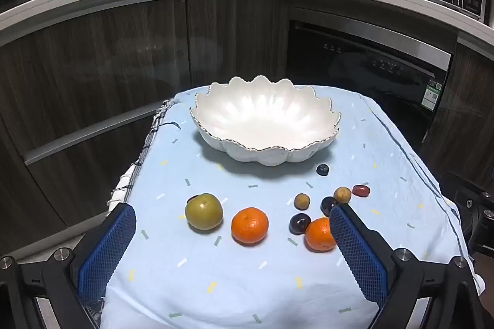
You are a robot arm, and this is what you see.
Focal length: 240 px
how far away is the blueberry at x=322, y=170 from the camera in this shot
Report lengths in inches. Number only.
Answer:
14.8
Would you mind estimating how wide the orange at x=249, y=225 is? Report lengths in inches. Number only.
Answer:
1.8
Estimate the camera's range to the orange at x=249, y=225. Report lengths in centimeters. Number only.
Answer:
26.6
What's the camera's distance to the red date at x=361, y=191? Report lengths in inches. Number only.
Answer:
13.0
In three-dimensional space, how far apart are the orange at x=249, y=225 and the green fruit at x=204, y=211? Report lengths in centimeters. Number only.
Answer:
5.7
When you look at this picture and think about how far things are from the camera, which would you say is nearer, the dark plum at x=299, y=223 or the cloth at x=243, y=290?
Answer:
cloth
